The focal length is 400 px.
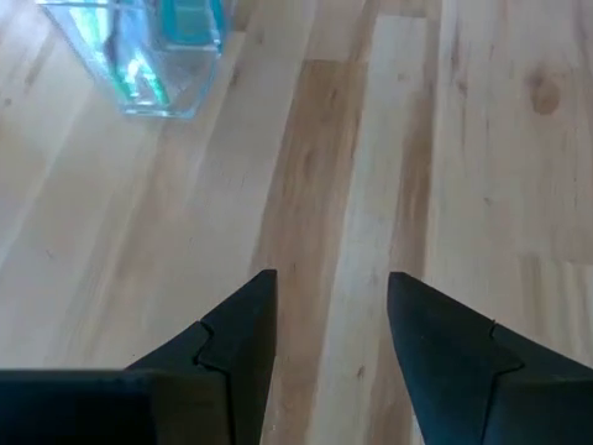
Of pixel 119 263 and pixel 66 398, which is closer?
pixel 66 398

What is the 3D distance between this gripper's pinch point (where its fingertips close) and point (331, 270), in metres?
0.098

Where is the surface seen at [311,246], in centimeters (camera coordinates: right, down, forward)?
(0.8, 1.3, 21.3)

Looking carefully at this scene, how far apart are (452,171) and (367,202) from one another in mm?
53

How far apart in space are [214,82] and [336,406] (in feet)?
0.686

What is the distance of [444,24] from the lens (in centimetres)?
27.7

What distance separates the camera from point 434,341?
0.076 meters

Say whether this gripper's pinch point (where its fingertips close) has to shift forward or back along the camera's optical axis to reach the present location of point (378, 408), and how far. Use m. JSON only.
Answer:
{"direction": "forward", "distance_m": 0.069}

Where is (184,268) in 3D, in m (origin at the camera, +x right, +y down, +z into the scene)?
(-0.059, 0.025, 0.212)

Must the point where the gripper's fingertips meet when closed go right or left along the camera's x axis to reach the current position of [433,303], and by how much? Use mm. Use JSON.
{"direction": "right", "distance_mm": 19}

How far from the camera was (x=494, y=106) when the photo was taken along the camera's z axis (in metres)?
0.245

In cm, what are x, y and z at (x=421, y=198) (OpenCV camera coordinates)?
(6.9, -1.3, 22.2)

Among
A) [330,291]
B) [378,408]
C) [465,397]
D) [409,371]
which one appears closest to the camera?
[465,397]

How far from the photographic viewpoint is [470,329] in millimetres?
71

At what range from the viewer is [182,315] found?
7.93 inches

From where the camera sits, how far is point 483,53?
263mm

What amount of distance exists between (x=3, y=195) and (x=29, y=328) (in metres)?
0.088

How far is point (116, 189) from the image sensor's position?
0.235 meters

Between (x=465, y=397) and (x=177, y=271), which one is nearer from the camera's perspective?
(x=465, y=397)

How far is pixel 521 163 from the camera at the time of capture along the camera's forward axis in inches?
8.95

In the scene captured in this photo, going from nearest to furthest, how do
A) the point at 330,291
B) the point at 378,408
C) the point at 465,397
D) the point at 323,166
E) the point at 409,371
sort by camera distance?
the point at 465,397 → the point at 409,371 → the point at 378,408 → the point at 330,291 → the point at 323,166

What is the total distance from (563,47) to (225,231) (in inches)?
9.83

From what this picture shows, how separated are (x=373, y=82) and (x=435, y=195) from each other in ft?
0.290

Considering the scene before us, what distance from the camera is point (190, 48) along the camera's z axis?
0.273 m

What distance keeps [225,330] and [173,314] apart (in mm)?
142

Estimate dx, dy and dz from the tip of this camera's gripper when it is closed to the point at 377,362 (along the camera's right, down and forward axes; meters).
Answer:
(0.028, 0.046, 0.077)

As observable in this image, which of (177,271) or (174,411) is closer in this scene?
(174,411)
